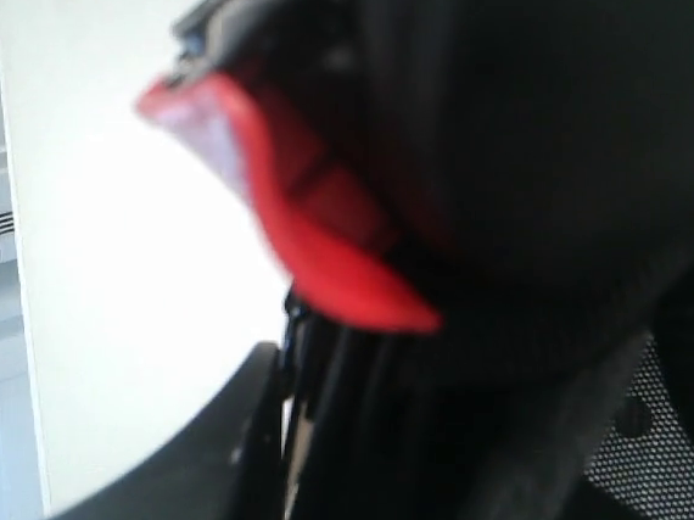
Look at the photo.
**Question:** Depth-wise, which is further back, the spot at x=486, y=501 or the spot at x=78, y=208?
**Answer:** spot at x=78, y=208

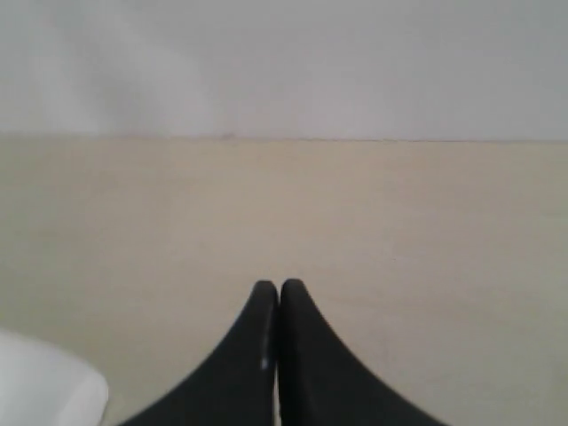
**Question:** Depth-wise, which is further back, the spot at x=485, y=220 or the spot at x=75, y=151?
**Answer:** spot at x=75, y=151

